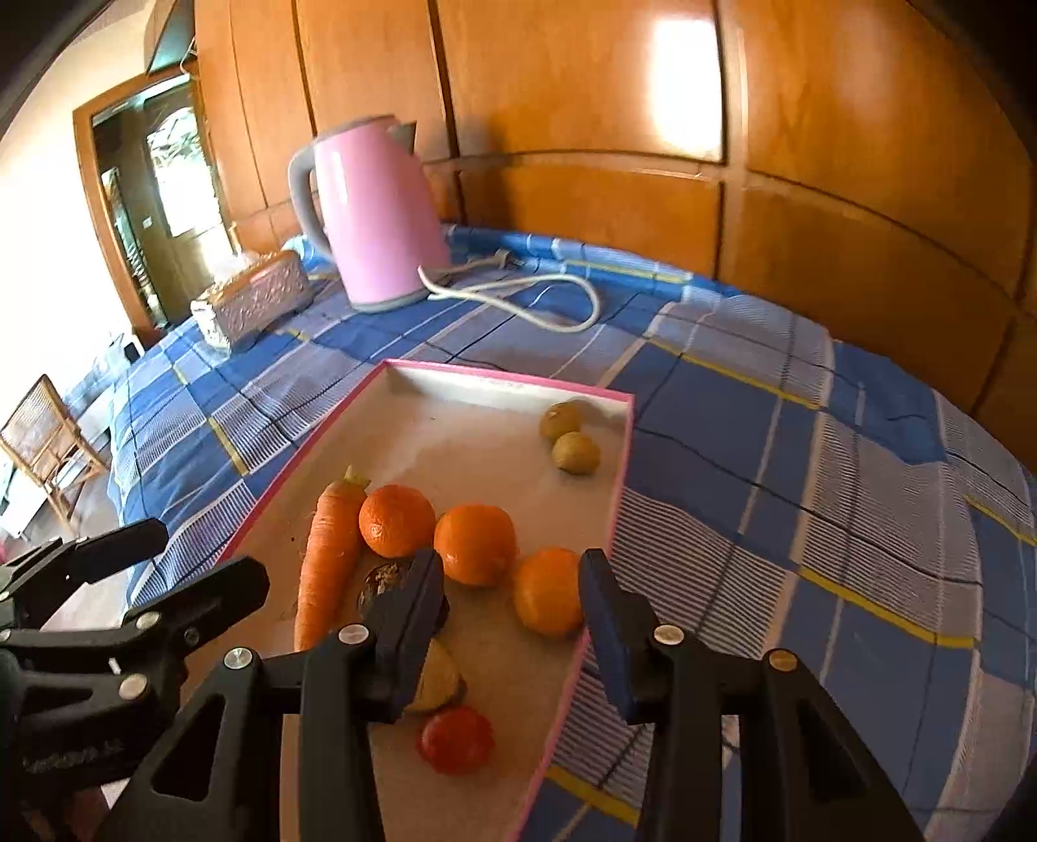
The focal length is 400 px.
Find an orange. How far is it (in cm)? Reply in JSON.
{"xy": [477, 545], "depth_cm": 17.2}
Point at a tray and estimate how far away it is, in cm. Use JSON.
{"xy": [455, 434], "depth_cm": 26.9}
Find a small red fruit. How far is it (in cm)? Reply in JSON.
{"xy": [455, 741], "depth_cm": 12.0}
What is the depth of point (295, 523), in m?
0.222
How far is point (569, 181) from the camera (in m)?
0.408
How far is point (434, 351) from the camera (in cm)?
35.6
